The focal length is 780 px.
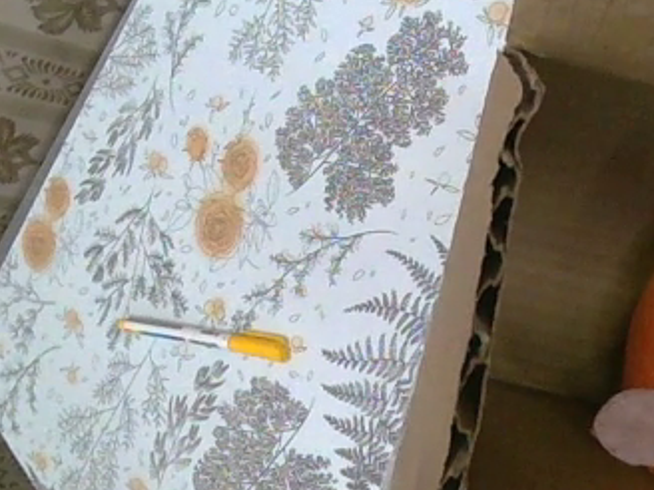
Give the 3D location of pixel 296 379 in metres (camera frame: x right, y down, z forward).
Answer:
(-0.018, 0.081, 0.463)

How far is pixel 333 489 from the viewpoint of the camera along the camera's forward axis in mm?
445

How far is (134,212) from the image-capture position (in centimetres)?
54.9

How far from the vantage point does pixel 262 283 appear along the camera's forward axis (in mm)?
480

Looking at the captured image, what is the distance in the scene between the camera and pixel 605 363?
0.27m

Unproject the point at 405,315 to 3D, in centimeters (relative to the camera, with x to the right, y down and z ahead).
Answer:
(4.3, 3.9, 42.1)

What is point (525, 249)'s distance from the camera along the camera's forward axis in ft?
0.86

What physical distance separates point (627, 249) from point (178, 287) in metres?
0.34

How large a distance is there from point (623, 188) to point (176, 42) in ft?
1.18

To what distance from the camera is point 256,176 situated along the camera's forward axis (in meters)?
0.49

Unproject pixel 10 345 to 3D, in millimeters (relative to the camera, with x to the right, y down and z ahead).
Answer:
(-247, 80, 628)

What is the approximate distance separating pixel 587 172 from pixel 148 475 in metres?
0.40

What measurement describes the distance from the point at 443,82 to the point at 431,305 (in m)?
0.12

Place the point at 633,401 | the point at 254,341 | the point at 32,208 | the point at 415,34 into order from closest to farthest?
the point at 633,401
the point at 415,34
the point at 254,341
the point at 32,208

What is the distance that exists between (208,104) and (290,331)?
0.16 meters

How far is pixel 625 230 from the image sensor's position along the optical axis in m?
0.25

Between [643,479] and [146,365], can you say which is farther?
[146,365]

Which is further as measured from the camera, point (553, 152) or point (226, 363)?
point (226, 363)

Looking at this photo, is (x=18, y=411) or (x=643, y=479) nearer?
(x=643, y=479)

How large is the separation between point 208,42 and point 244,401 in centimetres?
22.7

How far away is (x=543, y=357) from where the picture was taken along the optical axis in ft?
0.90

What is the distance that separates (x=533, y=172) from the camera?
0.25 meters

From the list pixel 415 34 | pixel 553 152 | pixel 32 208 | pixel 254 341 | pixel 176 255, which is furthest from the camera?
pixel 32 208
